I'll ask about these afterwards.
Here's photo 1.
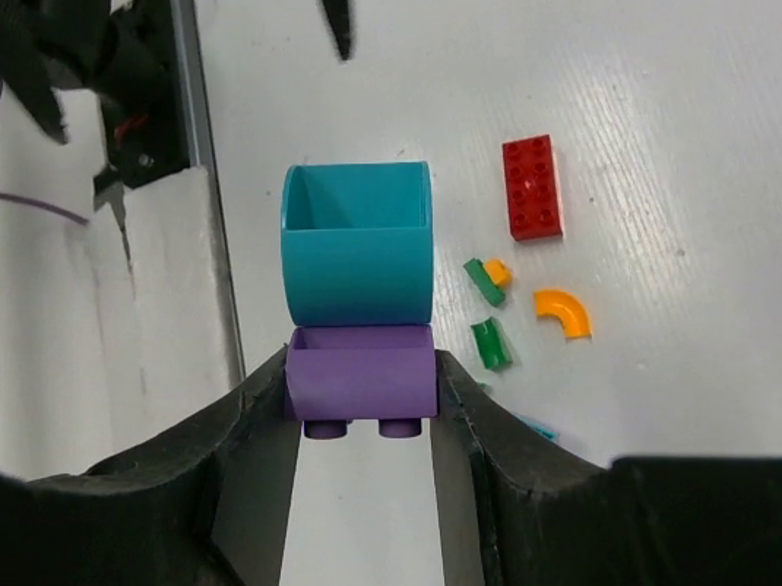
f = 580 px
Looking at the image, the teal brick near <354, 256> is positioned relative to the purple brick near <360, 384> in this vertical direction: up.
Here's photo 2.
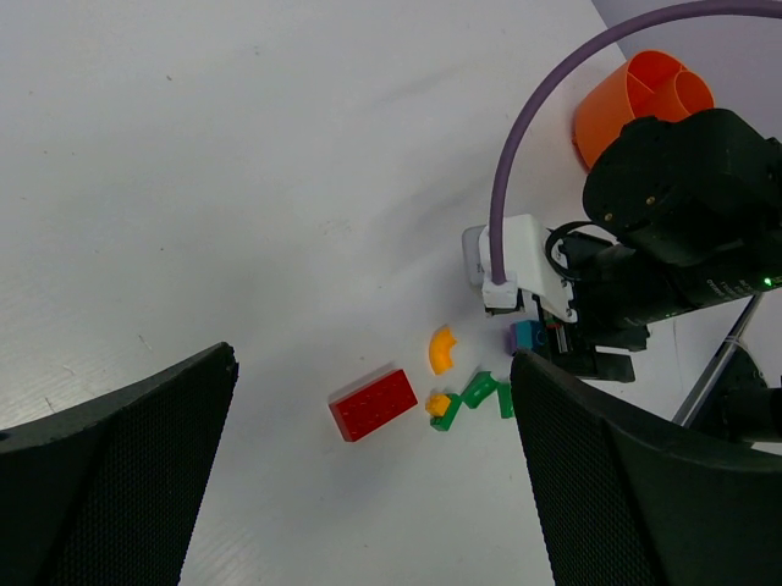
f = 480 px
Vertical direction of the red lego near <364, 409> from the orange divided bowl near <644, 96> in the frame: down
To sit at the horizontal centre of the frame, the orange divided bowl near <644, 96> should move left.
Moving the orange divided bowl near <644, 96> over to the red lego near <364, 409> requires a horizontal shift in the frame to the left.
